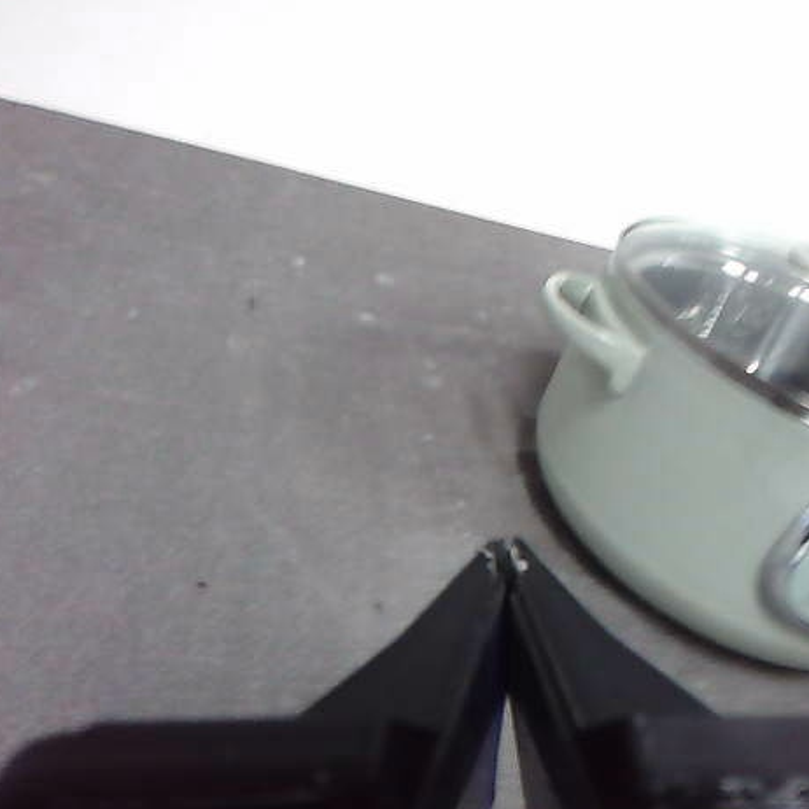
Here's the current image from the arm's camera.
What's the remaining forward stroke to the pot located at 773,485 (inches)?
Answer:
Approximately 7.0 in
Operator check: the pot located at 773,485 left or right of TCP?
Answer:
Right
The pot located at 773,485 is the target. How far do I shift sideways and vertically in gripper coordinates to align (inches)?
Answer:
Right 4.3 in; down 2.8 in
